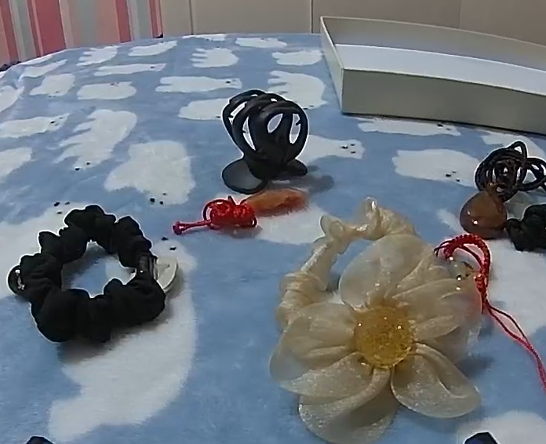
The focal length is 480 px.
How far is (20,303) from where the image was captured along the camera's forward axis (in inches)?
7.19

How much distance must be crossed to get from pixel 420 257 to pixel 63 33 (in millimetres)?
2068

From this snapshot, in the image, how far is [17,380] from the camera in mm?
149

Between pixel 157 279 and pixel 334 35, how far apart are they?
44.9 centimetres

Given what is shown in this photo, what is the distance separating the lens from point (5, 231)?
0.23m

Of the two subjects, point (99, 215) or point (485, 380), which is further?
point (99, 215)

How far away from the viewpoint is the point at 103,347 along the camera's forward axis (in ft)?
0.54

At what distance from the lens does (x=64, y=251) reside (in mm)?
195

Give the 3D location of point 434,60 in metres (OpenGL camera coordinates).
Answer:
(0.182, 0.190, -0.515)

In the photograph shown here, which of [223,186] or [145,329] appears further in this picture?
[223,186]

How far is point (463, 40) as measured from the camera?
0.54 metres

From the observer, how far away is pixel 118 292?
16.9 centimetres

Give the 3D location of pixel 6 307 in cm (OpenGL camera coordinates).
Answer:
(-11.3, -3.3, -18.0)

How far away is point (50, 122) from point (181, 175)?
165mm

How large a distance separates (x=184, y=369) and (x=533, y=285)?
0.15m

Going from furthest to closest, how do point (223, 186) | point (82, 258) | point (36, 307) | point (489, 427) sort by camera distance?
point (223, 186), point (82, 258), point (36, 307), point (489, 427)

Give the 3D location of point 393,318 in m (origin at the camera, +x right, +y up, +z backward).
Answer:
(0.038, -0.029, -0.146)

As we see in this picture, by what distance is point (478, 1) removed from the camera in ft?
3.78

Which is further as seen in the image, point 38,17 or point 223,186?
point 38,17

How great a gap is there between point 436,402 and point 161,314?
104 millimetres

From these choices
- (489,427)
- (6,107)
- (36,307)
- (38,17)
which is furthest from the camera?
(38,17)

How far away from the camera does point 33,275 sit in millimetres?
172

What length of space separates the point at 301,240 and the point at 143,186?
99 millimetres
